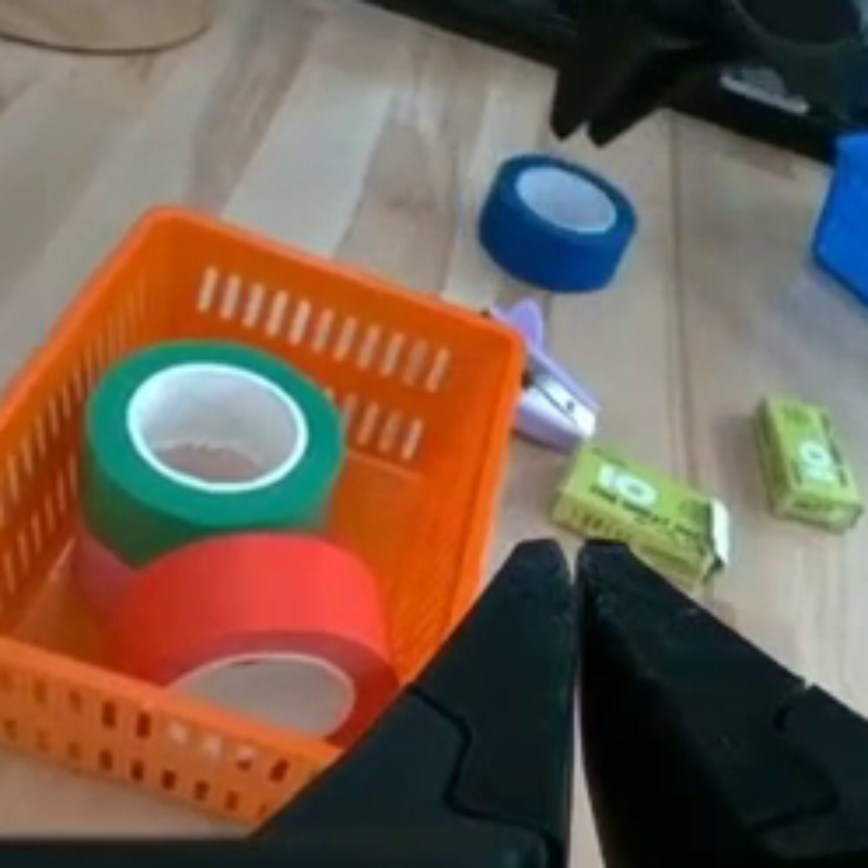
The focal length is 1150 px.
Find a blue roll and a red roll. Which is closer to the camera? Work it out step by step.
Blue roll: at (558, 211), depth ≈ 44.8 cm
Red roll: at (250, 624), depth ≈ 22.1 cm
Compare the depths: 22.1 < 44.8
Answer: red roll
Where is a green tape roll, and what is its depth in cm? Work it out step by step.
Pixel: (218, 449)
Endpoints: (86, 468), (336, 418)
Size in the image = √((336 - 86)² + (468 - 418)²) = 255 px
True size ≈ 6.1 cm
Distance = focal length · true size / size in the image = 1150 · 6.1 / 255 = 27.5 cm
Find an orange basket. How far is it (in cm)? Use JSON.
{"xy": [411, 362], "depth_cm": 33.2}
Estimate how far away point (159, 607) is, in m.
0.23
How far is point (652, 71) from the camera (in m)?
0.43
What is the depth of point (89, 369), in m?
0.28
